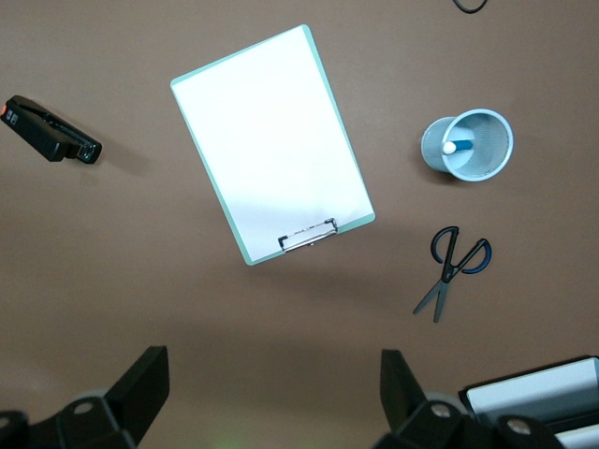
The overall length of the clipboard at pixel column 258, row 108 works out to 309 mm.
